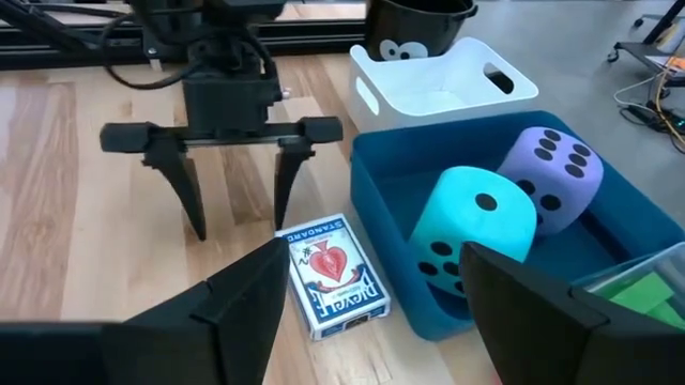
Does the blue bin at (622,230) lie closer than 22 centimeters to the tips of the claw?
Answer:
No
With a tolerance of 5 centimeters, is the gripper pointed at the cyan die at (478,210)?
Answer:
No
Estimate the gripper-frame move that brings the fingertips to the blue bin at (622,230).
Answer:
The hand-frame displacement from the fingertips to the blue bin at (622,230) is 26.9 centimeters right, 10.0 centimeters down and 21.7 centimeters forward.
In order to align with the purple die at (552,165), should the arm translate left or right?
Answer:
To reach the purple die at (552,165), the hand has to go right.
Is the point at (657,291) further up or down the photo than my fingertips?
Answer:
In the photo, the point at (657,291) appears further down.
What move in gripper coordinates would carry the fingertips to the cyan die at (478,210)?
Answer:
Measured from the fingertips in gripper coordinates, the cyan die at (478,210) lies 9.1 centimeters right, 4.7 centimeters down and 14.5 centimeters forward.
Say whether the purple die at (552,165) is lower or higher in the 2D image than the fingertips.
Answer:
In the 2D image, the purple die at (552,165) appears higher than the fingertips.
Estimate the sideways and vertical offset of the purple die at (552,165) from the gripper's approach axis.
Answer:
In the gripper's own frame, pointing the fingers straight at the purple die at (552,165) calls for a shift of 17.4 centimeters right and 2.8 centimeters down.
